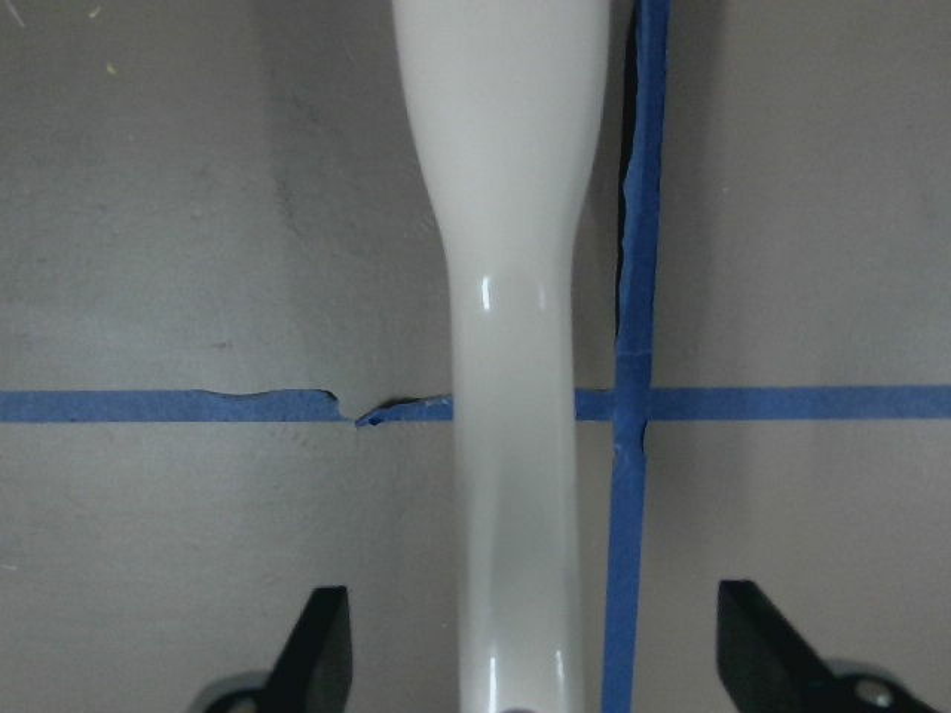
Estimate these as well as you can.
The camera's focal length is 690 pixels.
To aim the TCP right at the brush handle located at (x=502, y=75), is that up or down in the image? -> Up.
